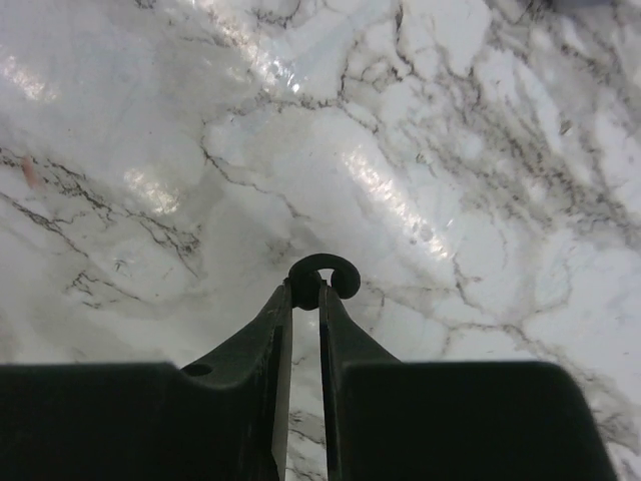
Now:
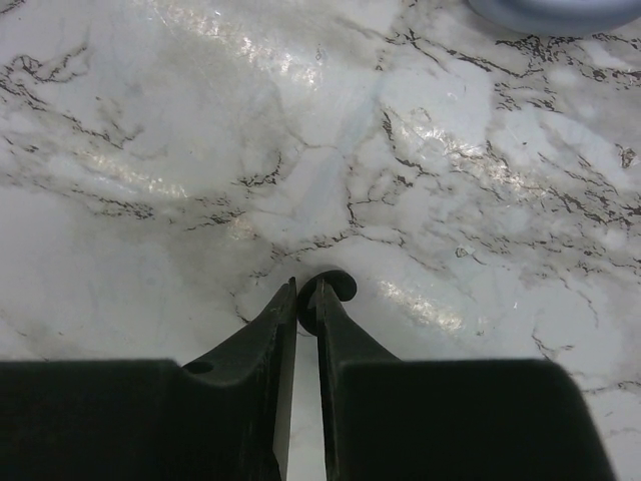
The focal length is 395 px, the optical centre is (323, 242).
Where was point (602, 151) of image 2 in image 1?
[549, 114]
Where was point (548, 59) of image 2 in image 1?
[534, 19]
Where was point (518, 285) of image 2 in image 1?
[456, 206]
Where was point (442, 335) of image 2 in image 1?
[383, 235]
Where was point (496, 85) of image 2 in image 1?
[492, 23]
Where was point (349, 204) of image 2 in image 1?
[343, 76]
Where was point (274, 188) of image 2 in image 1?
[283, 33]
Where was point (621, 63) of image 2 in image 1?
[582, 47]
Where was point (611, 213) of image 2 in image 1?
[541, 170]
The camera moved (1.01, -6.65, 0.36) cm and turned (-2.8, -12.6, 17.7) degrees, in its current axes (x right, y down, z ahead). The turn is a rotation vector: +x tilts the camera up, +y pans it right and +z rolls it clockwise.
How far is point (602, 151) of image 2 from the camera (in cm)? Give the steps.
Match in image 1: (549, 114)
Lens distortion: small
Without the rotation = (549, 114) rotated by (2.8, 12.6, -17.7) degrees = (622, -20)
Disparity in y = -20 − 151 = -171 px
Pixels from centre = -20 − 242 = -262 px
Depth = (focal length × move down − pixels from centre × move ahead) ÷ disparity = (395 × (-6.65) − (-262) × 0.36) ÷ (-171) = (-2626.75 − (-94.32)) ÷ (-171) = -2532.43 ÷ (-171) = 14.8 cm
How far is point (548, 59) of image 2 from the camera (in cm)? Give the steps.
Match in image 1: (534, 19)
Lens distortion: small
Without the rotation = (534, 19) rotated by (2.8, 12.6, -17.7) degrees = (570, -120)
Disparity in y = -120 − 59 = -179 px
Pixels from centre = -120 − 242 = -362 px
Depth = (focal length × move down − pixels from centre × move ahead) ÷ disparity = (395 × (-6.65) − (-362) × 0.36) ÷ (-179) = (-2626.75 − (-130.32)) ÷ (-179) = -2496.43 ÷ (-179) = 13.9 cm
